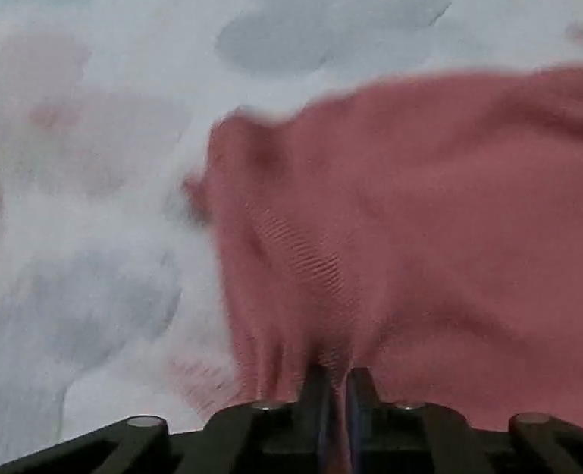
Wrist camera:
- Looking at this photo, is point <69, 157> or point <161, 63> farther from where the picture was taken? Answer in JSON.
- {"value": "point <161, 63>"}
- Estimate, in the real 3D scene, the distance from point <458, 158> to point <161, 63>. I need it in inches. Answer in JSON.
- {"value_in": 8}
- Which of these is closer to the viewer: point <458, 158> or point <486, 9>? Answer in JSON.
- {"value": "point <458, 158>"}
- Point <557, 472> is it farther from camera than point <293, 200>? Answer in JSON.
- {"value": false}
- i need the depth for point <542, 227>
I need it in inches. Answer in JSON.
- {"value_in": 7}
